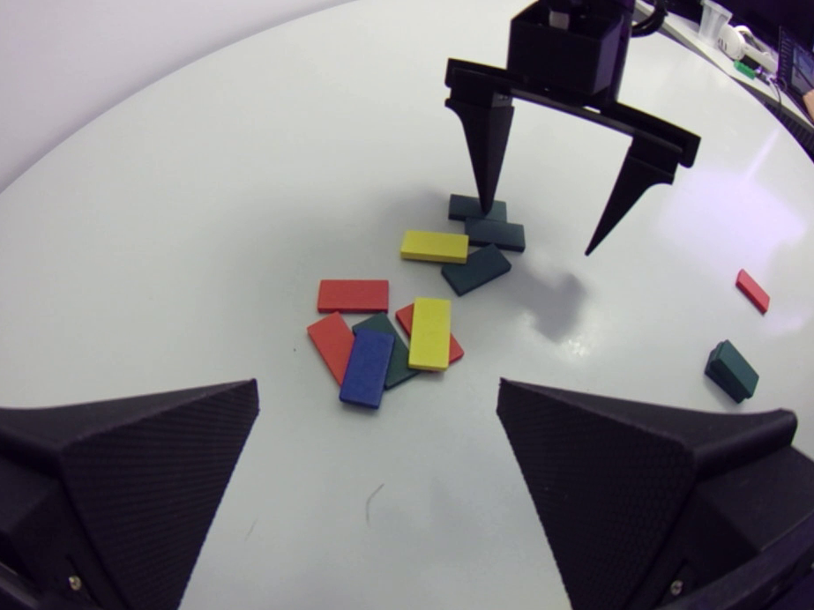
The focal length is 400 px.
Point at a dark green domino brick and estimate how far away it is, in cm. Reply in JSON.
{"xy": [488, 264], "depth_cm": 24.9}
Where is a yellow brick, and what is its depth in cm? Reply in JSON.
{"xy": [425, 246], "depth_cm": 25.5}
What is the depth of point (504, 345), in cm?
22.3
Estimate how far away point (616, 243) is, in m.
0.263
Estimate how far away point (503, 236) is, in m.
0.261
